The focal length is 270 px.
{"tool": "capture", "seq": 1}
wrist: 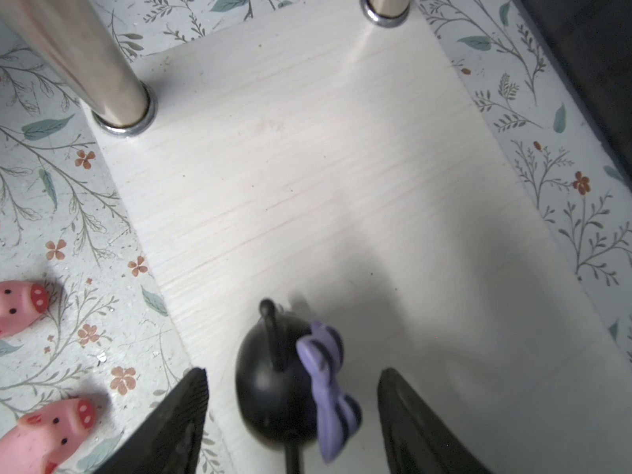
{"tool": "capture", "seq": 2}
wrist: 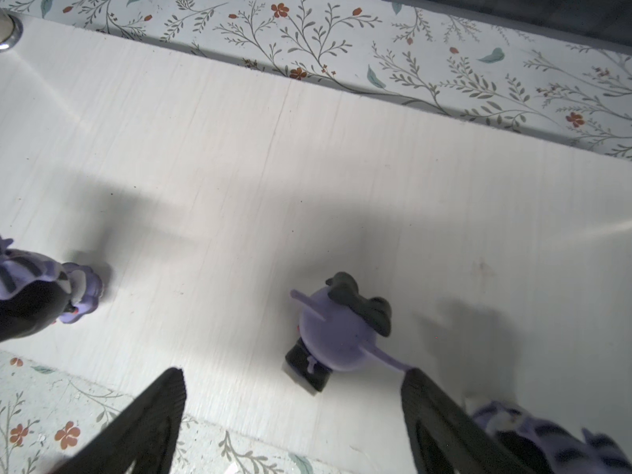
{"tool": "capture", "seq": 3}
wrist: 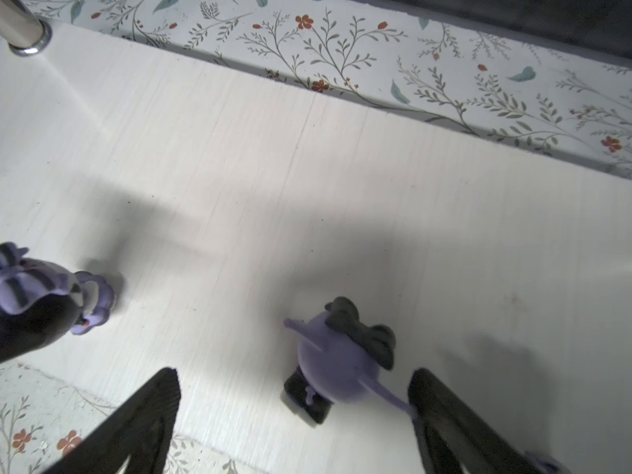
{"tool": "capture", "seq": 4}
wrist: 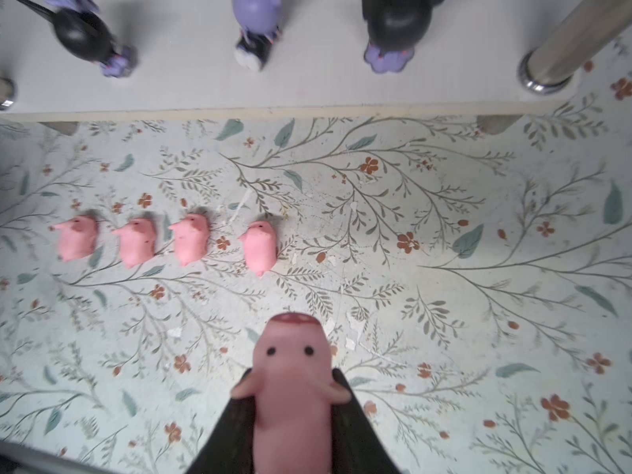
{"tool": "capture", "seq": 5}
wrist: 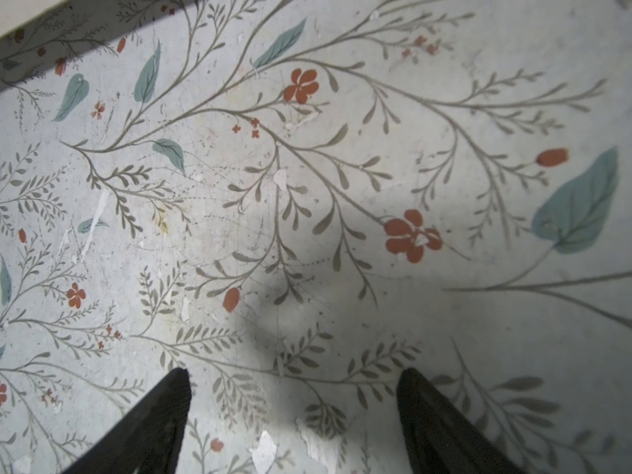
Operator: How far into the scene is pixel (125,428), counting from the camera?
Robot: Approx. 0.064 m
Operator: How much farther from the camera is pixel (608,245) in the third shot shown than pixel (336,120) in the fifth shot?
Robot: 0.048 m
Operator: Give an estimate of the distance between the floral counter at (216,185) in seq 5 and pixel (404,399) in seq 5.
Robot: Approx. 0.111 m
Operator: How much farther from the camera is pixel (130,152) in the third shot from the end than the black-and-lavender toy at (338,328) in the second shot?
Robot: 0.046 m
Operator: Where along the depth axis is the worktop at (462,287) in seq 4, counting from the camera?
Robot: Approx. 0.243 m
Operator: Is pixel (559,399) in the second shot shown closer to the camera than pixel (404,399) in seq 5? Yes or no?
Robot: No
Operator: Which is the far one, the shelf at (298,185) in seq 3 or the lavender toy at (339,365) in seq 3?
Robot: The shelf
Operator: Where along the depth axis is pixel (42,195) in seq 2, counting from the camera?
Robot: Approx. 0.149 m
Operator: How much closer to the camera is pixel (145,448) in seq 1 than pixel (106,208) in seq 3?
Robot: 0.090 m
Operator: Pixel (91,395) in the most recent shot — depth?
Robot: Approx. 0.135 m
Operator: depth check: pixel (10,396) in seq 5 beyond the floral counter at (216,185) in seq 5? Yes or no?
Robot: Yes
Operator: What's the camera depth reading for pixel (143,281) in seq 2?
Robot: Approx. 0.144 m
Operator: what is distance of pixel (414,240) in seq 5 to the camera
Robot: Approx. 0.102 m
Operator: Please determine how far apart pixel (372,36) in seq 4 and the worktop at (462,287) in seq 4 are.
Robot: Approx. 0.197 m
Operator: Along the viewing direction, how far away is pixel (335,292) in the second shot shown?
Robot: Approx. 0.113 m
